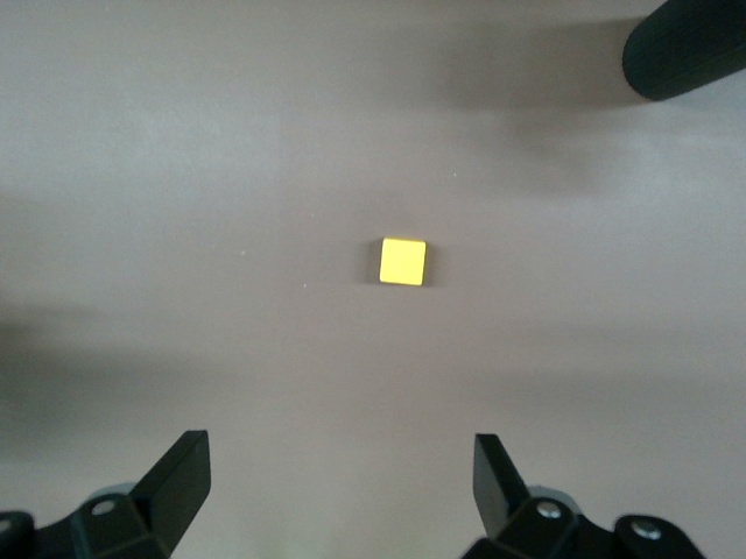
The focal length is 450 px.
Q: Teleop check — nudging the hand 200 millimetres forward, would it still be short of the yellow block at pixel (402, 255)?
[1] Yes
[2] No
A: [1]
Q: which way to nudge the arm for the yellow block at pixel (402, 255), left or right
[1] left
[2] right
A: [2]
